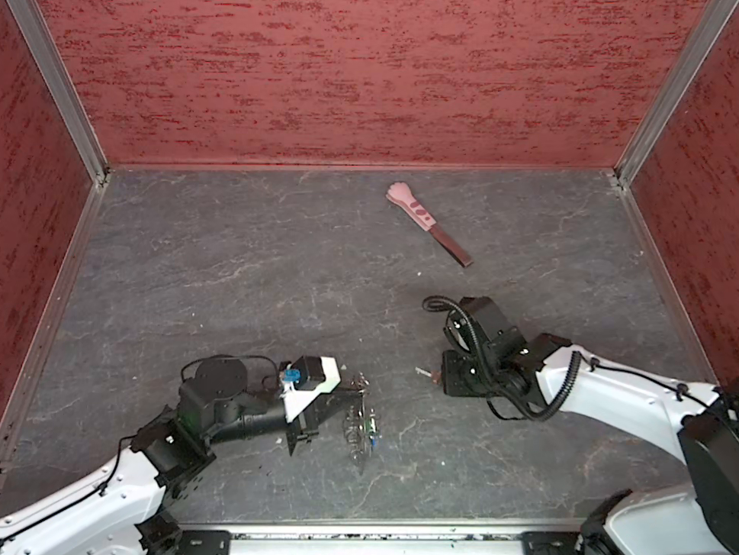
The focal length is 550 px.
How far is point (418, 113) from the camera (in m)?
1.153
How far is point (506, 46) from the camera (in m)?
1.036
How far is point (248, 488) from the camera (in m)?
0.816
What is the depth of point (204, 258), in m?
1.083
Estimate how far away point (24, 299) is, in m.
0.992
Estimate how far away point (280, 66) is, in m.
1.063
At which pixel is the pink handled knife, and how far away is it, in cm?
(399, 193), 115.5 cm
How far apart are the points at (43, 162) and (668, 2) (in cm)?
117.9
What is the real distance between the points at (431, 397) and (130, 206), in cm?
72.7
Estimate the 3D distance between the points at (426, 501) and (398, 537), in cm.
6.3
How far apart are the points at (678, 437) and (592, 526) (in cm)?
28.2
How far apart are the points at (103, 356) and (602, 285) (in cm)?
91.8
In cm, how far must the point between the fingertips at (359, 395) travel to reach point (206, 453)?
20.6
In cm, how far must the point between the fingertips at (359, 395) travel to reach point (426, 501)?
22.2
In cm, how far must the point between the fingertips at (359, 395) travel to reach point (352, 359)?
22.4
